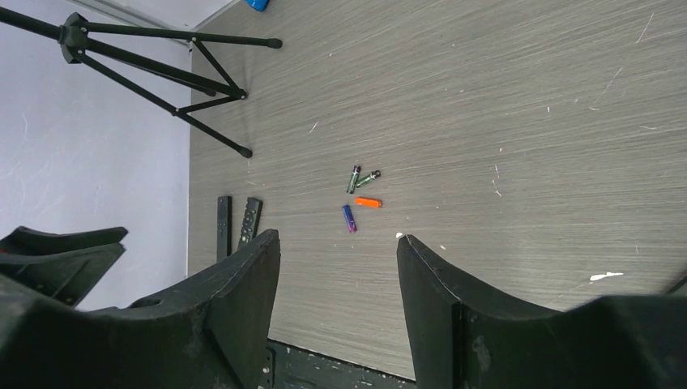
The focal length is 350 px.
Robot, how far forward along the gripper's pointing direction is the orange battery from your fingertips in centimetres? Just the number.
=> 23.8
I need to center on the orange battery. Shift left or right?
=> right
